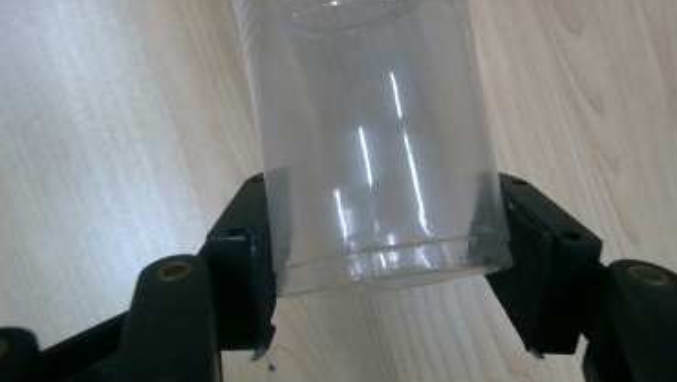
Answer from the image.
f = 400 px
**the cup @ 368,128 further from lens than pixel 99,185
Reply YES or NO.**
NO

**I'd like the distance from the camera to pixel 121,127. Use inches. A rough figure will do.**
~7 inches

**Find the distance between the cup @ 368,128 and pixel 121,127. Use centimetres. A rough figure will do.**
~15 centimetres

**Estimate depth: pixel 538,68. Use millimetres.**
~226 millimetres

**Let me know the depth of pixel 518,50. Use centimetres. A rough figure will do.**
~22 centimetres

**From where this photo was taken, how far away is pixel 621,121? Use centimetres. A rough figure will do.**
~24 centimetres

